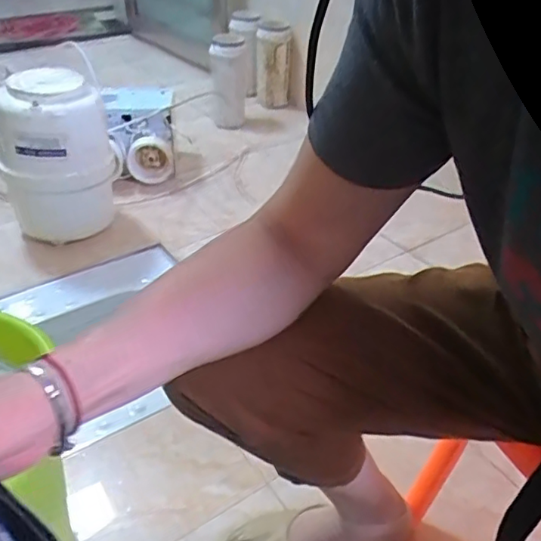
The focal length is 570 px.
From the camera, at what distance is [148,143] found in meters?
1.450

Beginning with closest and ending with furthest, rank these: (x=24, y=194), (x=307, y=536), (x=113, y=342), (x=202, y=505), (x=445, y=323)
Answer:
1. (x=113, y=342)
2. (x=445, y=323)
3. (x=307, y=536)
4. (x=202, y=505)
5. (x=24, y=194)

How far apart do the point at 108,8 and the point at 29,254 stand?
179.5 centimetres

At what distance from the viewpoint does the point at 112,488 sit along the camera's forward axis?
31.06 inches

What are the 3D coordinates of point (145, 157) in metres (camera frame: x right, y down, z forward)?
(-0.321, -0.290, 1.458)

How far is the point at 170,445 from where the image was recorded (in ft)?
2.773

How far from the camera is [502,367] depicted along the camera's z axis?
1.604 feet

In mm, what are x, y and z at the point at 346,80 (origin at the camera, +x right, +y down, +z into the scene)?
(45, -112, 336)

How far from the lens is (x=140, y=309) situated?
0.354 meters

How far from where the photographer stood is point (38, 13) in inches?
99.98

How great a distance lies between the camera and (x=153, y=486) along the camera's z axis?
2.624 ft

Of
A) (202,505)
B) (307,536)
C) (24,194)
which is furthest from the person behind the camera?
(24,194)

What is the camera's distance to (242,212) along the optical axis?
1549 mm

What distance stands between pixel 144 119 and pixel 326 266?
1146 mm

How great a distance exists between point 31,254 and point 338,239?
38.23 inches

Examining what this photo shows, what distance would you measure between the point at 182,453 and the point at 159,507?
0.084 m

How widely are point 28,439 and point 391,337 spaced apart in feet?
0.944

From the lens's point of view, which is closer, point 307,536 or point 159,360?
point 159,360

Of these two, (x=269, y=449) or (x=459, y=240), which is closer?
(x=269, y=449)

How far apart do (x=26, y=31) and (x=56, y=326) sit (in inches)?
70.26

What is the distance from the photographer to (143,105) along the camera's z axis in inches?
57.39

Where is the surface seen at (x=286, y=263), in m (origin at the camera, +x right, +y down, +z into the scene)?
(0.012, -0.005, 0.415)

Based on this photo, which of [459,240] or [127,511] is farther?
[459,240]
